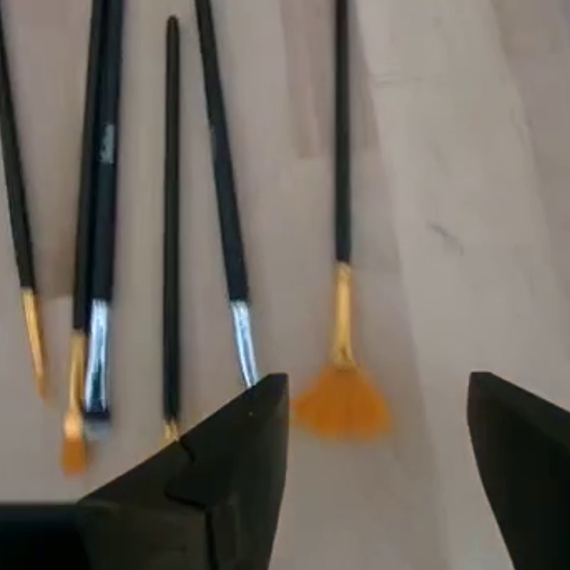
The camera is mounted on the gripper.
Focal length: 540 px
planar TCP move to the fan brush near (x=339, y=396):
left by 0.006 m / down by 0.029 m
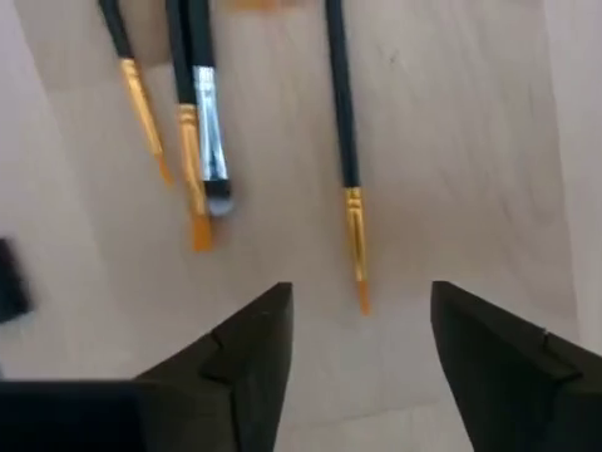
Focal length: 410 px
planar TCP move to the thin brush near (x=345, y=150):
left by 0.004 m / up by 0.036 m
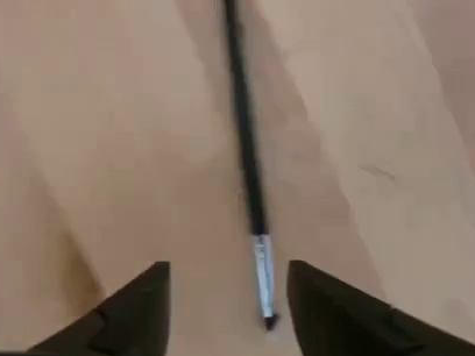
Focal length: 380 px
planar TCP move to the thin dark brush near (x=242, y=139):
right by 0.008 m / up by 0.032 m
